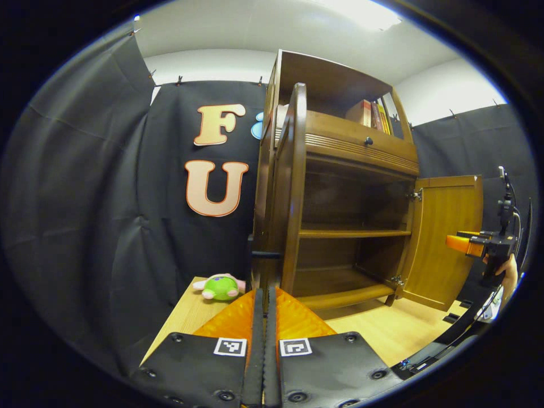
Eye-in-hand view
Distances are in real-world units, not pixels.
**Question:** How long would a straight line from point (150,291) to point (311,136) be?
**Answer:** around 1055 millimeters

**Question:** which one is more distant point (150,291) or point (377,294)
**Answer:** point (150,291)

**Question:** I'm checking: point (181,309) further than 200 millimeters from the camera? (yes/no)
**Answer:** yes

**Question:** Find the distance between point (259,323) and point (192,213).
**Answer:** around 868 millimeters

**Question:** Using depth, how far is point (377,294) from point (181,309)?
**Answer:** around 725 millimeters

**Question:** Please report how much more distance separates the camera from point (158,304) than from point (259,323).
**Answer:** around 624 millimeters

